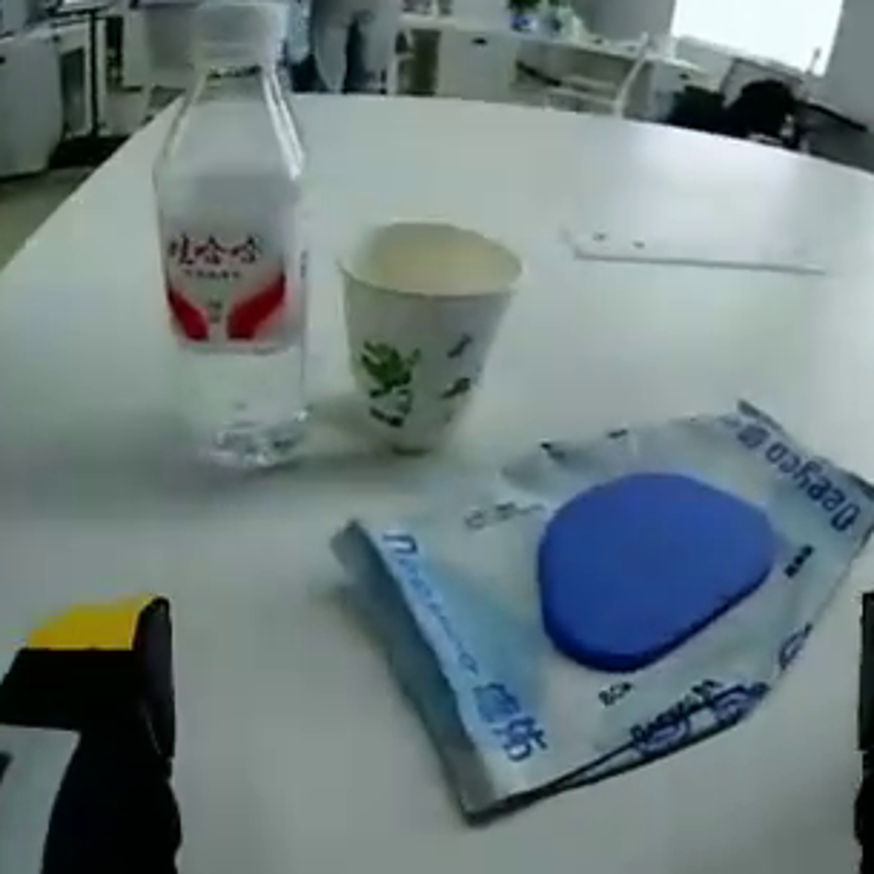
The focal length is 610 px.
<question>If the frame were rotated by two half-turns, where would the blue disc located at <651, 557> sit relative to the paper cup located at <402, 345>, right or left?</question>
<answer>right</answer>
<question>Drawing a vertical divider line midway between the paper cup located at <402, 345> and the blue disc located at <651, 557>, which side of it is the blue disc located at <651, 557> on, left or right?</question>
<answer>right</answer>
